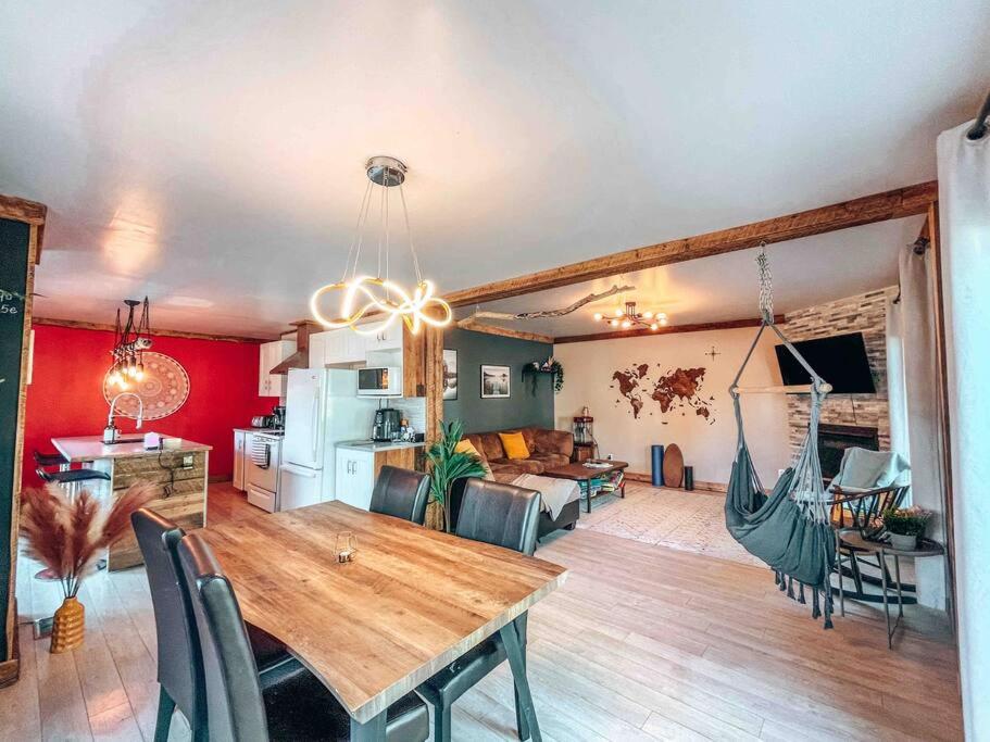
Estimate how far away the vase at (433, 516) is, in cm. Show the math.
Opposite edges: (435, 500), (435, 530)
Real size ≈ 30.6 cm
Size in the image = 530 − 500 = 30 px
Focal length ≈ 430 px
Depth = focal length × real size / size in the image = 430 × 30.6 / 30 = 438.6 cm
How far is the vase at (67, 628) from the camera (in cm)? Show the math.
Opposite edges: (69, 597), (65, 652)
Real size ≈ 30.4 cm
Size in the image = √((69 − 65)² + (652 − 597)²) = 55 px
Depth = focal length × real size / size in the image = 430 × 30.4 / 55 = 237.7 cm
